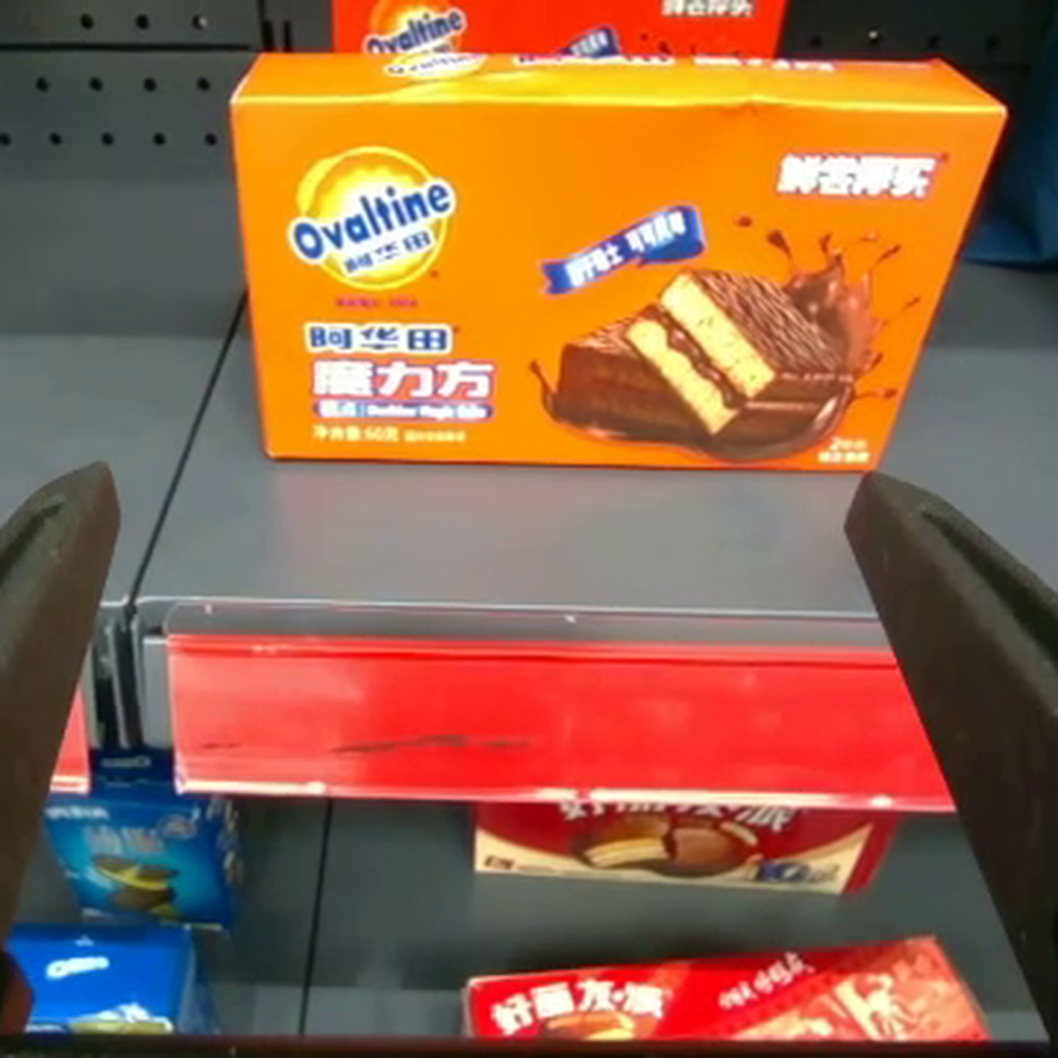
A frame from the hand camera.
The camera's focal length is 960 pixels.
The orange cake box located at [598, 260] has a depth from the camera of 0.239 metres.
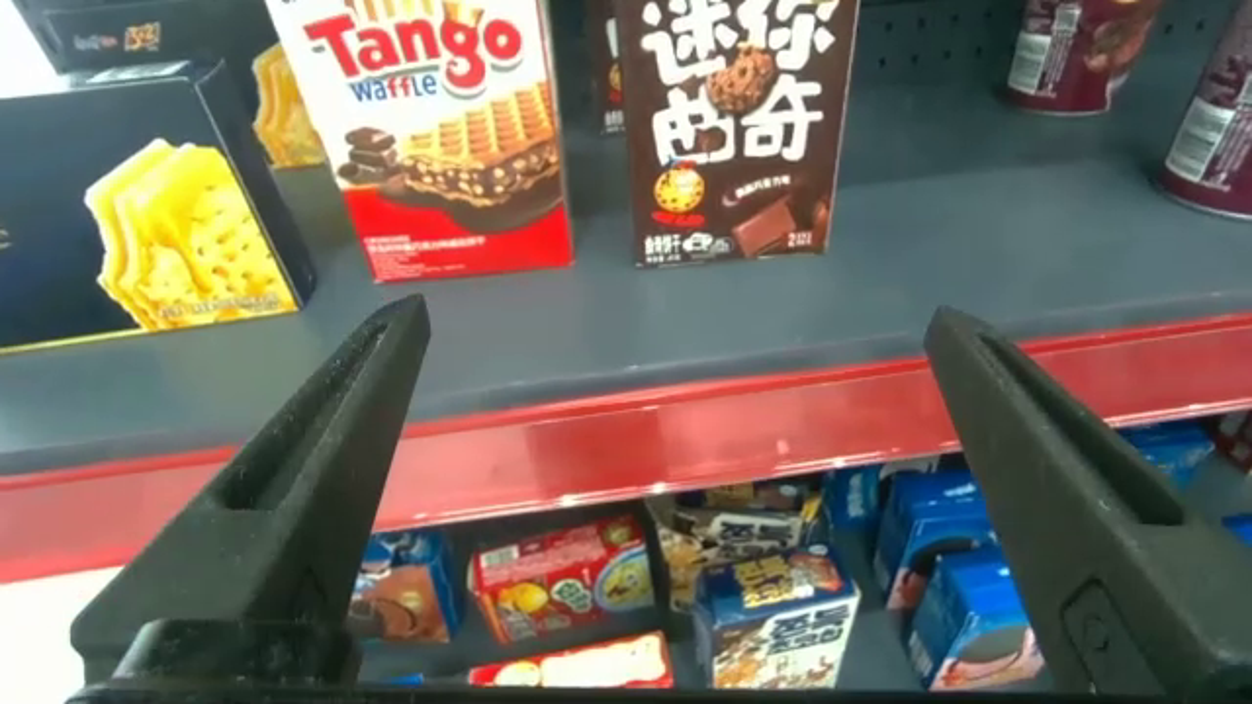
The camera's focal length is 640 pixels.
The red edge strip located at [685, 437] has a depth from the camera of 0.247 metres.
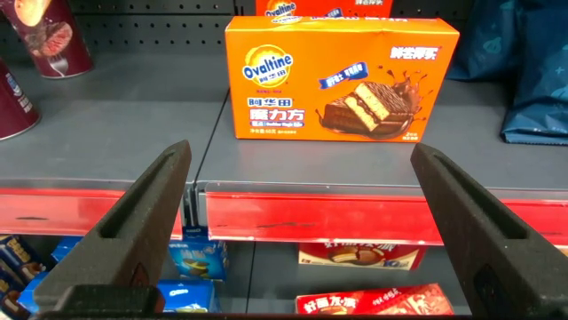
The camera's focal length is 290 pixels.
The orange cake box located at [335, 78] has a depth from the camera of 0.239 metres.
